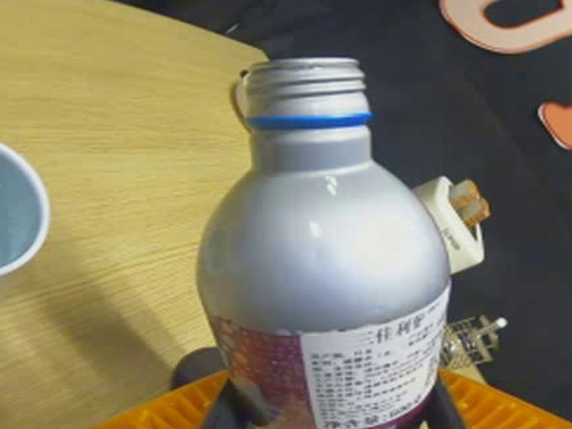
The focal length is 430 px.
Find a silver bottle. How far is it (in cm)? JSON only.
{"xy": [323, 266], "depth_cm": 9.1}
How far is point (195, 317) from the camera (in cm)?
33.7
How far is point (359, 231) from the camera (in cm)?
9.4
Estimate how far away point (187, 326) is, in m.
0.32
